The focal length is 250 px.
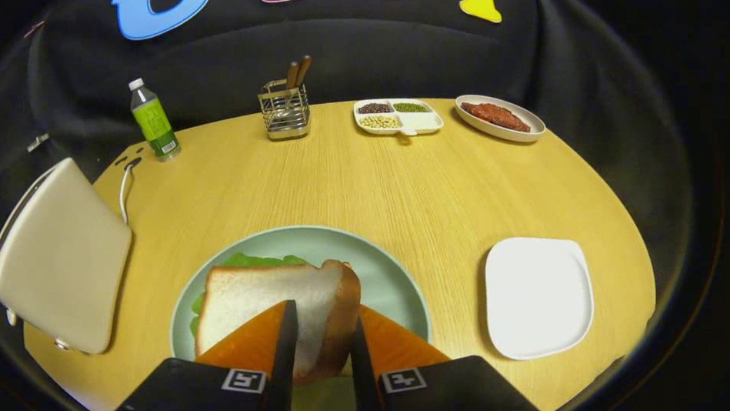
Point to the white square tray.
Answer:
[538,295]

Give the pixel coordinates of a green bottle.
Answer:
[155,121]

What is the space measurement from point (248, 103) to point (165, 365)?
652 millimetres

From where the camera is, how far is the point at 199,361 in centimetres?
6.5

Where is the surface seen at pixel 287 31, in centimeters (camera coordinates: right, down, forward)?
(-15.4, -45.7, 41.9)

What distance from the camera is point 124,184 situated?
1.086 feet

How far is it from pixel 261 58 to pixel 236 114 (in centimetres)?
18.6

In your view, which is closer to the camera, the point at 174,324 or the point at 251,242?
the point at 174,324

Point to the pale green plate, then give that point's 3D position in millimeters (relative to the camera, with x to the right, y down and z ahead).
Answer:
(391,284), at (25, 77, 207)

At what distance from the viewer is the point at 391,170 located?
35.1cm

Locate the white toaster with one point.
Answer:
(61, 253)

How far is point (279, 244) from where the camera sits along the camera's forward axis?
0.233 meters

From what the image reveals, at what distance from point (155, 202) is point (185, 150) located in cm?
18.9

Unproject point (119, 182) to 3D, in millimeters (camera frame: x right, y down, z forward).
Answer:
(-535, -63, 357)

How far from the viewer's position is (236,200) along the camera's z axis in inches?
12.25

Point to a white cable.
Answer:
(122,205)

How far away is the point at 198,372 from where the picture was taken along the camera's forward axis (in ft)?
0.174

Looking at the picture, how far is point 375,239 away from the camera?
261mm

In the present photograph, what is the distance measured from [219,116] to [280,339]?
659 millimetres

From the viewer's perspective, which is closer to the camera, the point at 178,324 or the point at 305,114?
the point at 178,324

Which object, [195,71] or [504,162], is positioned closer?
[504,162]

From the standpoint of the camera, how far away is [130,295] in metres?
0.183

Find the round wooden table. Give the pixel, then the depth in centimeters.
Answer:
(365, 176), 34.1 centimeters
